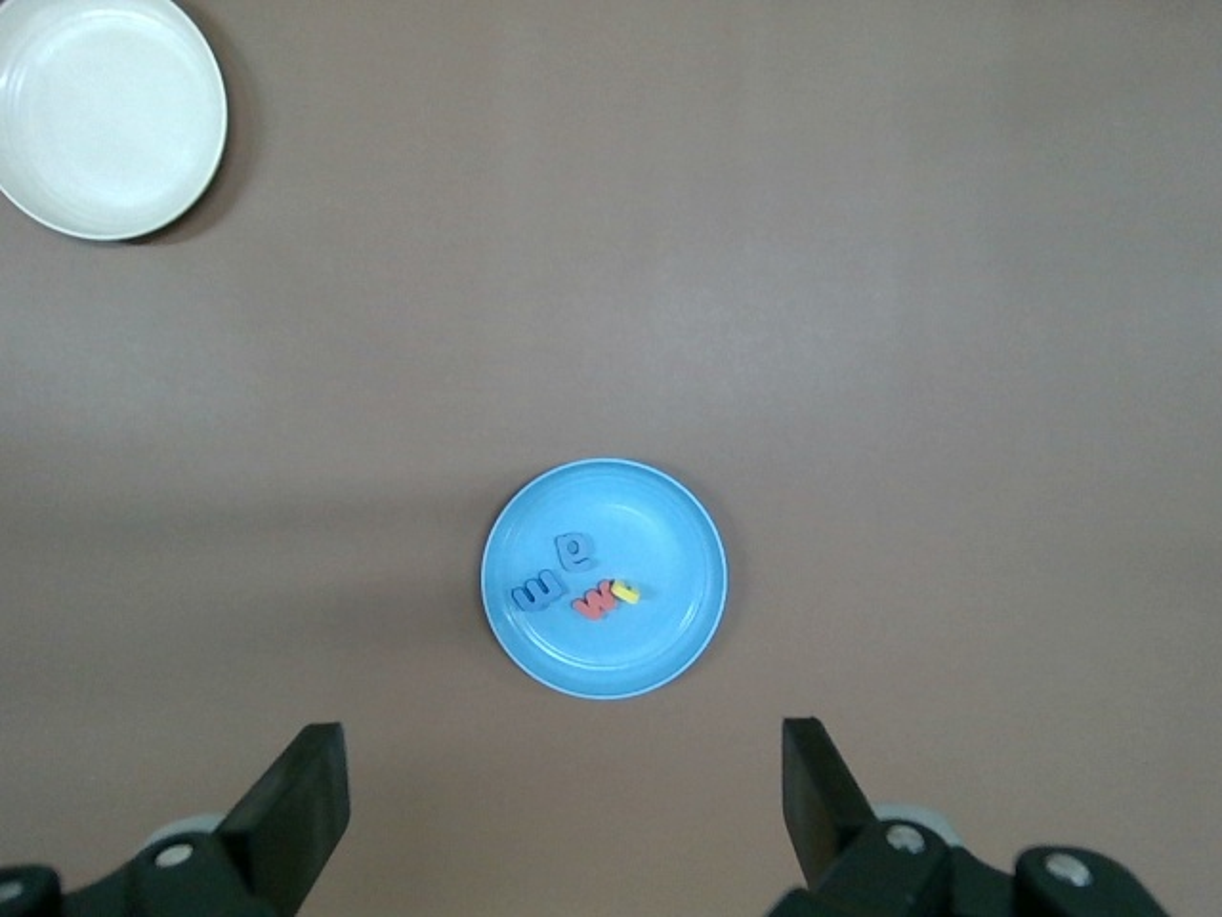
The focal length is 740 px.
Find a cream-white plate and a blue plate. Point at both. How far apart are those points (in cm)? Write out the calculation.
Cream-white plate: at (111, 86), depth ≈ 57.9 cm
Blue plate: at (604, 554), depth ≈ 61.3 cm
Offset in the image plane ≈ 53.9 cm
Depth offset = 61.3 - 57.9 = 3.4 cm
Straight-line distance = sqrt(offset in the image plane^2 + depth offset^2) = sqrt(53.9^2 + 3.4^2) = 54.0 cm
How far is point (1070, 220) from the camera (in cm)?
59.5
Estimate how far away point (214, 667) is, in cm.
62.3
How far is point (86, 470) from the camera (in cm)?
61.0
